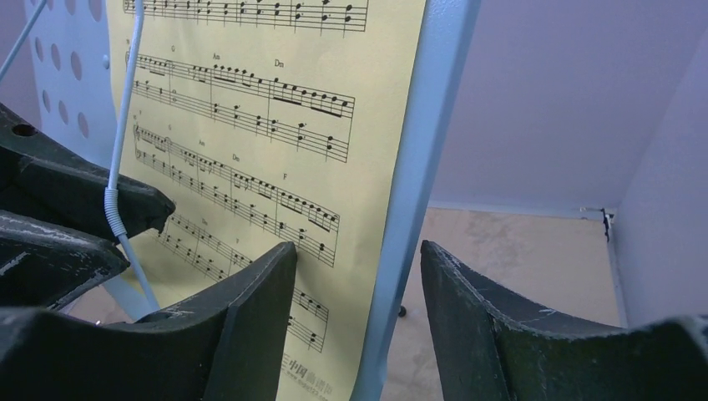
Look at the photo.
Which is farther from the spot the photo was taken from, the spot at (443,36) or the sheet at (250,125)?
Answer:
The sheet at (250,125), by depth.
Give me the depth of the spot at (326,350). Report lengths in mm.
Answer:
I'd estimate 155 millimeters.
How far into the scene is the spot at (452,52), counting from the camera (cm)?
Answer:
Looks like 10.3 centimeters.
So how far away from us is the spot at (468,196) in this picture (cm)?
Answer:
It's roughly 80.0 centimeters from the lens.
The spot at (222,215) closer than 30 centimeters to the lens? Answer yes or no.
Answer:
Yes.
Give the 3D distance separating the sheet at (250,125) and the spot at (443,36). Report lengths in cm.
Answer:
Just about 9.0 centimeters.
